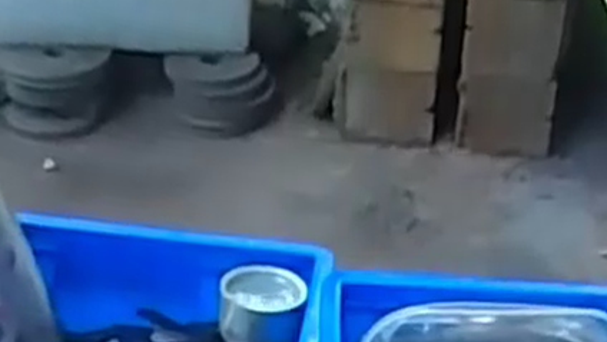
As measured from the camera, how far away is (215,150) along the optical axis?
7.635ft

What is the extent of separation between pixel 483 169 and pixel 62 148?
87.6 cm

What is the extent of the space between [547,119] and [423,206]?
0.332m

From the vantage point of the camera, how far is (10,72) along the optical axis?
232.5 cm

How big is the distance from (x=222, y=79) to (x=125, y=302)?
145.7cm

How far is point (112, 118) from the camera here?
2.341 m

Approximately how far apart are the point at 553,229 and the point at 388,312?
1.431m

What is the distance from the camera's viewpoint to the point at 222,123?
2.352 meters

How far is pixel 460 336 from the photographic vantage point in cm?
79.1

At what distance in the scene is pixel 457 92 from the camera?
2275 millimetres

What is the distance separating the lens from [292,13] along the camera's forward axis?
8.587 feet

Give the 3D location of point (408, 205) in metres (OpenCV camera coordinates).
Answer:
(0.211, 0.069, 2.205)

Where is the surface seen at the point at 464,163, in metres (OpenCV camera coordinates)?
(0.331, -0.015, 2.255)

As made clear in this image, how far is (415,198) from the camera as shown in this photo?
2205mm

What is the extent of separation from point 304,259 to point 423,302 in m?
0.107

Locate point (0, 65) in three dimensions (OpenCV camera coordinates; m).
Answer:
(-0.600, -0.211, 2.330)

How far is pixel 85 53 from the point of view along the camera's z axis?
89.72 inches
